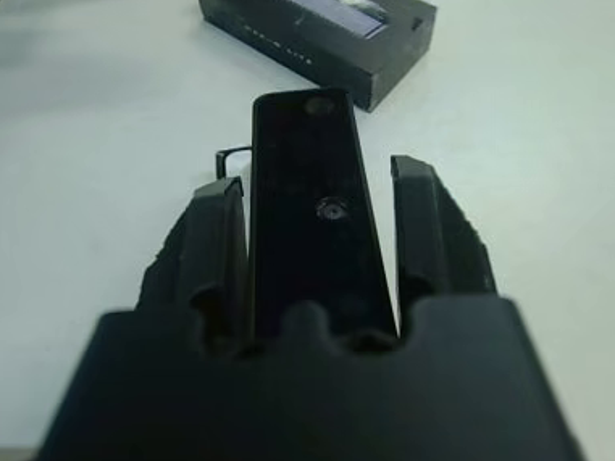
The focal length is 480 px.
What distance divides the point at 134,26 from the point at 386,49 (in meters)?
0.141

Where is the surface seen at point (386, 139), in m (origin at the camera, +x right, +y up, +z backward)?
(0.036, 0.041, -0.214)

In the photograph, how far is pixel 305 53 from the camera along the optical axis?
0.217 metres

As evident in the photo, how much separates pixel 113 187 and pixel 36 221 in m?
0.034

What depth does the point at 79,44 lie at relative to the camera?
0.250 m

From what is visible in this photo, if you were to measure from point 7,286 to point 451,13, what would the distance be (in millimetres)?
244

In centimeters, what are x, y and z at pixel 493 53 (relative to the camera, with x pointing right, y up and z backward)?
(9.3, 8.8, -23.1)

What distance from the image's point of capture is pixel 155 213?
205mm

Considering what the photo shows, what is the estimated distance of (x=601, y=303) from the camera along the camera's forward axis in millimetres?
178

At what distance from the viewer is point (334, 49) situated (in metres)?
0.205

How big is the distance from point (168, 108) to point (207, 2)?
0.059 m

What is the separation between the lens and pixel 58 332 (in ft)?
0.609

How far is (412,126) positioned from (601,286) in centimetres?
10.0

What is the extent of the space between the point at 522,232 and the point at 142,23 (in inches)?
8.61

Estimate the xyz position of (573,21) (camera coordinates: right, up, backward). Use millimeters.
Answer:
(138, 108, -238)

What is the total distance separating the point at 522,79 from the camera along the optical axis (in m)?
0.224

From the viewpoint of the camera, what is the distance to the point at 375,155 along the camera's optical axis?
0.692 feet

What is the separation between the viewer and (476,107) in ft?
0.717
